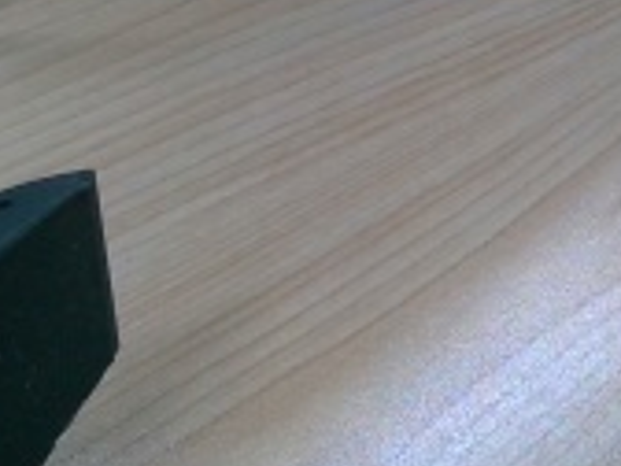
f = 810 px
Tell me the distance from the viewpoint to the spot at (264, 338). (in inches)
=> It's roughly 7.7 inches from the lens.
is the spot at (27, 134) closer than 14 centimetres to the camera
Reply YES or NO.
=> NO
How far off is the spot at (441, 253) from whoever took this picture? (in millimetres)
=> Close to 208 millimetres.
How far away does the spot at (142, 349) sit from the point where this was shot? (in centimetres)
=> Approximately 19.7 centimetres.
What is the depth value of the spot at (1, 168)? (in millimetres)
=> It's 252 millimetres away.
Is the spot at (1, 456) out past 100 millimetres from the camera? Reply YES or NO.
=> NO
